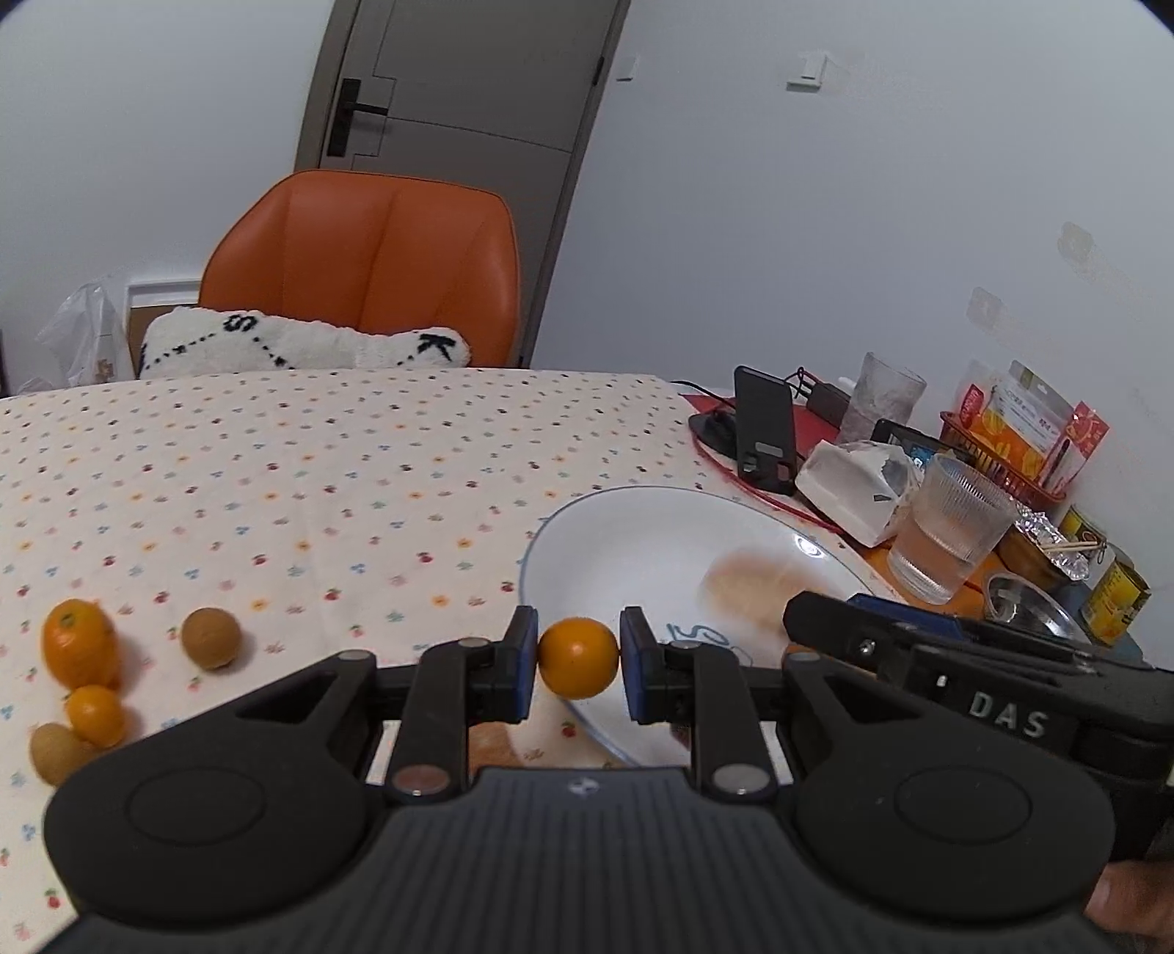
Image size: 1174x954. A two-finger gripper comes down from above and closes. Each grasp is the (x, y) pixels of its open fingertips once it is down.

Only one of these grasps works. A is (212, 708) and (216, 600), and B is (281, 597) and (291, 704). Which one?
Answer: A

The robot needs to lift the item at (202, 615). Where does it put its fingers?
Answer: [[214, 605], [219, 701]]

